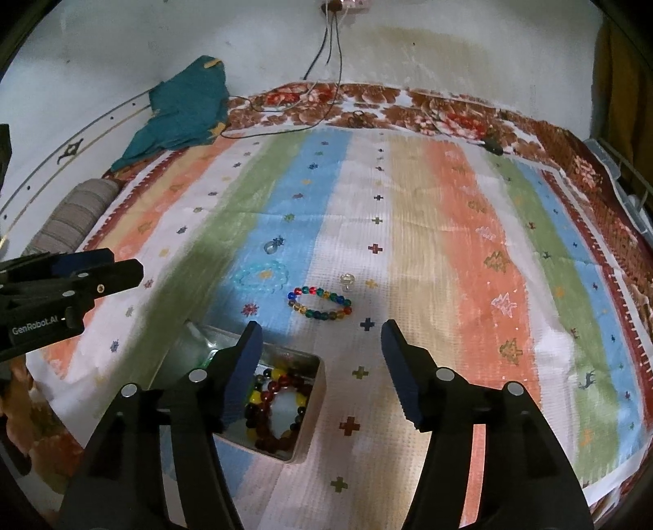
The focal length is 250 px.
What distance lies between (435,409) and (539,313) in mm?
334

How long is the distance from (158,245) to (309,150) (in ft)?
1.329

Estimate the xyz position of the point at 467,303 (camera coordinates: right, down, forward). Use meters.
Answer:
(0.181, 0.048, 0.283)

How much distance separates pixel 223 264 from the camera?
0.349 metres

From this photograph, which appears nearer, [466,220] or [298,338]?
[298,338]

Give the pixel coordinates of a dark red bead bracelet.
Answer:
(274,408)

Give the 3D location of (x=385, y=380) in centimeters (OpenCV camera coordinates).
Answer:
(6.1, 11.6, 23.0)

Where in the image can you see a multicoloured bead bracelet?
[319,303]

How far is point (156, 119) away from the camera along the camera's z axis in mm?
673

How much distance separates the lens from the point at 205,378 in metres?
0.072

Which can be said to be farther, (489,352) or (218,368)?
(489,352)

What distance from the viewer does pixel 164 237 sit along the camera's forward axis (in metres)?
0.393

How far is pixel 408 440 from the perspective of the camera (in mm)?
186

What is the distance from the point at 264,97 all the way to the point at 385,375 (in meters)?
1.055

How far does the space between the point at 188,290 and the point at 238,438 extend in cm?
21.2

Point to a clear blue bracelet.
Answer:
[261, 276]

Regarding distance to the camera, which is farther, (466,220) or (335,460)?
(466,220)

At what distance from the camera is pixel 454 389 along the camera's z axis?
0.219ft

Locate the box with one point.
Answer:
(314, 408)

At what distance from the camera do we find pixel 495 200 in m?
0.419

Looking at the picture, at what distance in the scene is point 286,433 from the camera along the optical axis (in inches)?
7.84
